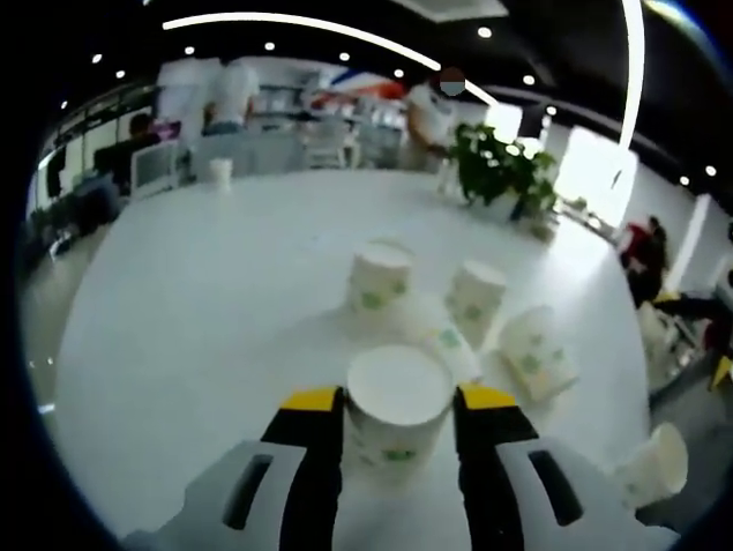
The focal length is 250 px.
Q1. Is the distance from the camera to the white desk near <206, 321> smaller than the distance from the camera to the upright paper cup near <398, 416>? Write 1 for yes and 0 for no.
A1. 0

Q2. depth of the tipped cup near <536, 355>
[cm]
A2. about 18 cm

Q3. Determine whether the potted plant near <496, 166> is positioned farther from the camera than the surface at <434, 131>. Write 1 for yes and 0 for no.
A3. 0

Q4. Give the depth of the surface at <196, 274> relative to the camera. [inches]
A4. about 11 in

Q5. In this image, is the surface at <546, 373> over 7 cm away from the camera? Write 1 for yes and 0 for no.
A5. 1

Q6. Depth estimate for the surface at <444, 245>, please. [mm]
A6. about 462 mm

